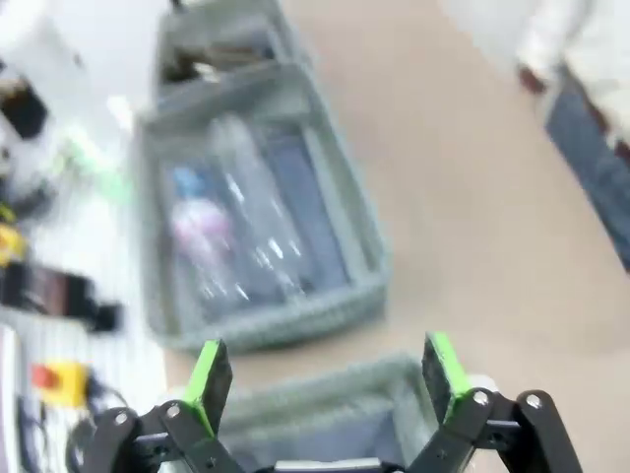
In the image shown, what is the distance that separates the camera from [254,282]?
1.074ft

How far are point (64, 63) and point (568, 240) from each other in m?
0.877

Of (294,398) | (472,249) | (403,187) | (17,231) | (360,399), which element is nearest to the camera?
(294,398)

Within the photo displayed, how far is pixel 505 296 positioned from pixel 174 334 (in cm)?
35.2

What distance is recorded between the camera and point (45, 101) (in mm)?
535

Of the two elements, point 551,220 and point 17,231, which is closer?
point 551,220

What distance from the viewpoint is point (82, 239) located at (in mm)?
583

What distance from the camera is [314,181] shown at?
0.434 m

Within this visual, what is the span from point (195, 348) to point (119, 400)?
1.007ft

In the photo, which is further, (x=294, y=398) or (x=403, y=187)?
(x=403, y=187)

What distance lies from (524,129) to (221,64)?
0.495 meters

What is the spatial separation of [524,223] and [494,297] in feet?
0.376

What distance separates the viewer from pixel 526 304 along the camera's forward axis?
352 mm

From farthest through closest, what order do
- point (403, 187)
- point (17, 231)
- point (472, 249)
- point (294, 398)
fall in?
point (17, 231)
point (403, 187)
point (472, 249)
point (294, 398)

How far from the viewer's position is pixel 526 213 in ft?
1.340

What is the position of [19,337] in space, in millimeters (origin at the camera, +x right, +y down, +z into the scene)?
(-563, 179, 496)

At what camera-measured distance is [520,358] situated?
32.4 cm

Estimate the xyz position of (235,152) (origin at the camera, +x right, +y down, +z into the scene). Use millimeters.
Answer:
(-86, -98, 373)

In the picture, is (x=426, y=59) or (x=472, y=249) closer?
(x=472, y=249)

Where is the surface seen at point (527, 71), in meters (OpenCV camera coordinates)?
(0.385, -0.312, 0.521)

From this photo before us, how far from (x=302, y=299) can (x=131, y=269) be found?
353 mm

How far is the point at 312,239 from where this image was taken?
39.5 centimetres

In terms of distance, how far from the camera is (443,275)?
14.88 inches
